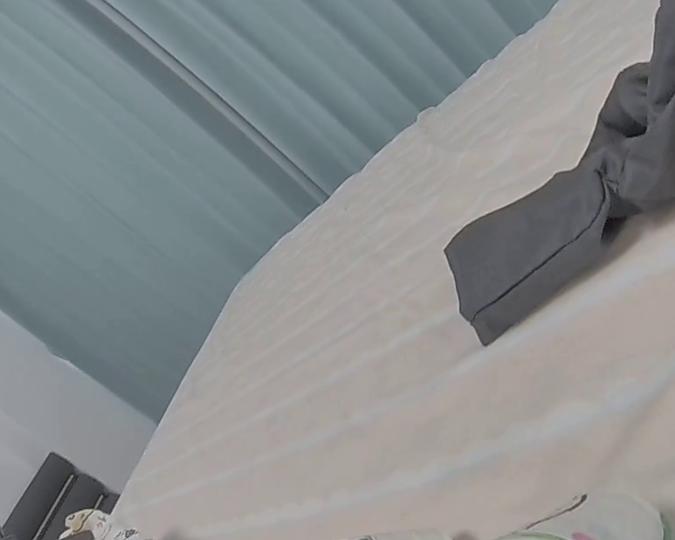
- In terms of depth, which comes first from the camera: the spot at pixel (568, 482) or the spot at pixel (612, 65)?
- The spot at pixel (568, 482)
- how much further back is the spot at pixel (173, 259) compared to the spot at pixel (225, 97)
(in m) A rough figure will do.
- 0.4 metres
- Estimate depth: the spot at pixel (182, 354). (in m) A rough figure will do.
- 2.1 metres
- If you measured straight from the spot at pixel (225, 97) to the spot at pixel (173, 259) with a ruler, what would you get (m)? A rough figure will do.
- 0.7 metres
